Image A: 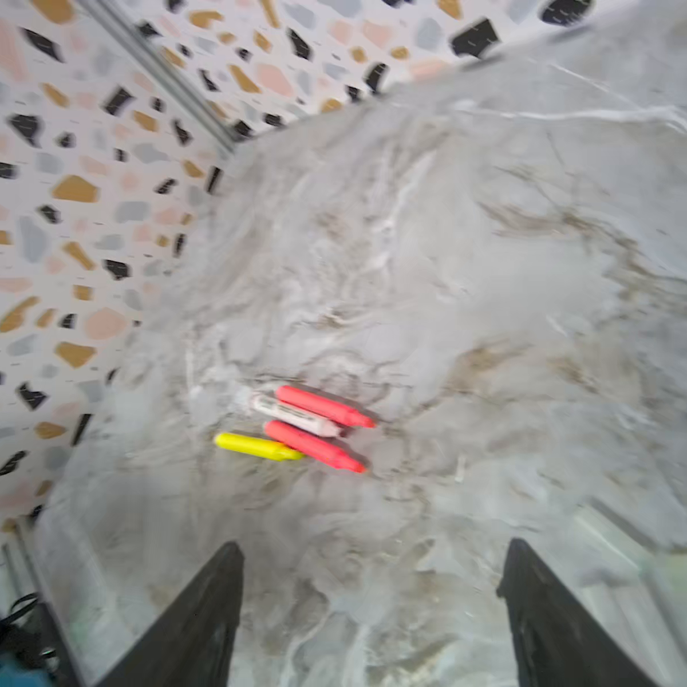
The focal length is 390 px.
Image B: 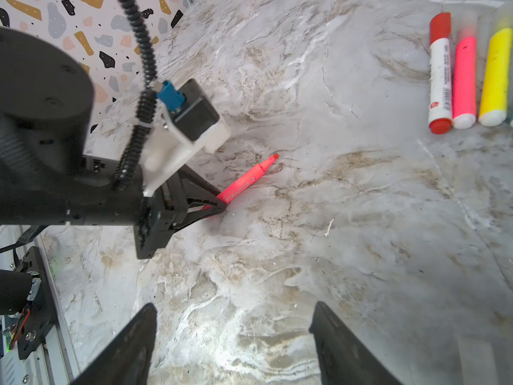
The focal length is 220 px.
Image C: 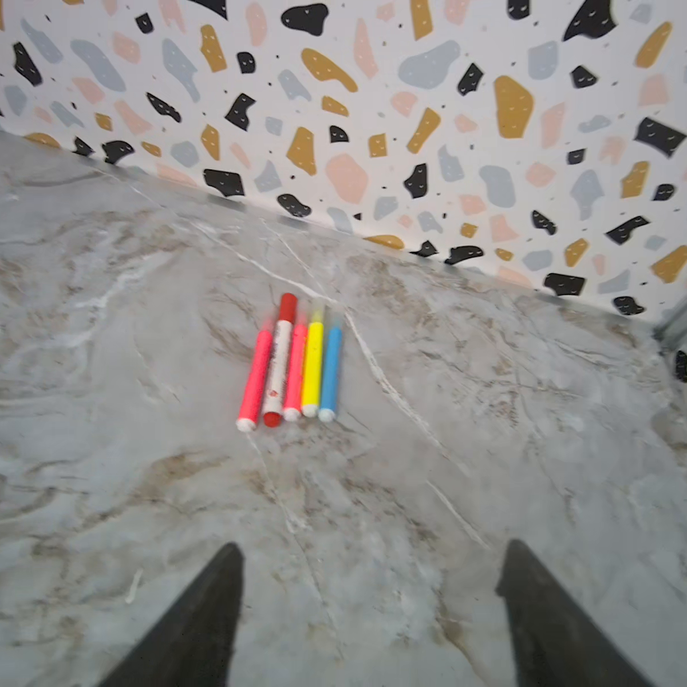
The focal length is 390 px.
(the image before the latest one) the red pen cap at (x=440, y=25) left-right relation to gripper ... right
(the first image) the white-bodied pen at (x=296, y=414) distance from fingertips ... 0.267 m
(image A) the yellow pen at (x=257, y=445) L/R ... left
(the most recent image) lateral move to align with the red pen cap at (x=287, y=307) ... 0.085 m to the left
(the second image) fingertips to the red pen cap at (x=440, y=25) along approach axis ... 0.225 m
